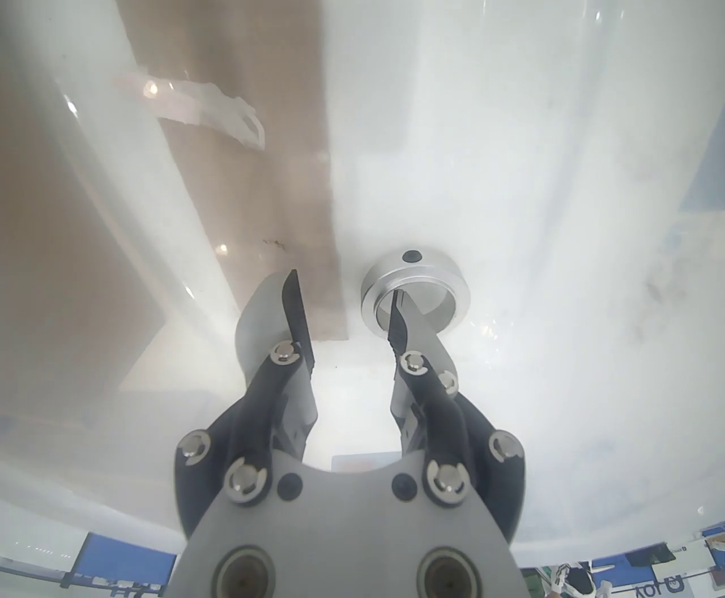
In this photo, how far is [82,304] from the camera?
109mm

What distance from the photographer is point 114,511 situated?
0.097 metres

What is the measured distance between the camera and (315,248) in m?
0.122

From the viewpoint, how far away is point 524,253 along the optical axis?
118mm

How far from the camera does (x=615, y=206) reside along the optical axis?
0.100 metres

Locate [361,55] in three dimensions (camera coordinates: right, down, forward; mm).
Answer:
(3, -73, 77)

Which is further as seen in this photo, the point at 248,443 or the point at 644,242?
the point at 644,242

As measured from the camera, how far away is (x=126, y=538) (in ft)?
0.332

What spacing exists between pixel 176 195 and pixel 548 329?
0.195 metres

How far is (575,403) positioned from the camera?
0.658ft

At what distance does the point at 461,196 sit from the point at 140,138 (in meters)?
0.123

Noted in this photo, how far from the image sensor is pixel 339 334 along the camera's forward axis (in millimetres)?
160

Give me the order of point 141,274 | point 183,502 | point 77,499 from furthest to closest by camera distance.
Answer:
point 141,274 > point 77,499 > point 183,502

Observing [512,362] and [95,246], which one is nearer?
[95,246]

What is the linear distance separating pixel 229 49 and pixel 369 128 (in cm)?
4.9

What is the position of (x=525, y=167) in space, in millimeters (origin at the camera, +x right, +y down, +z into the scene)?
(63, -48, 95)

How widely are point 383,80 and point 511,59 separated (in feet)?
0.127
